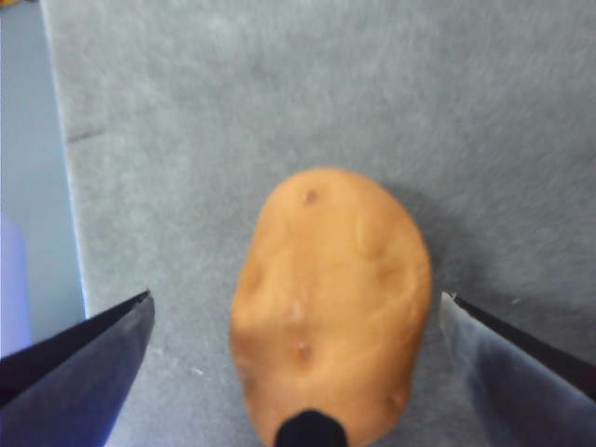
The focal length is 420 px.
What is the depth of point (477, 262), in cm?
16.7
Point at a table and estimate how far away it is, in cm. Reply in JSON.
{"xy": [280, 92], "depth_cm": 19.6}
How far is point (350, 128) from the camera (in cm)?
18.7
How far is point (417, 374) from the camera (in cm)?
16.0
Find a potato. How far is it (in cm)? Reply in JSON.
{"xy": [330, 298], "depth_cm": 11.7}
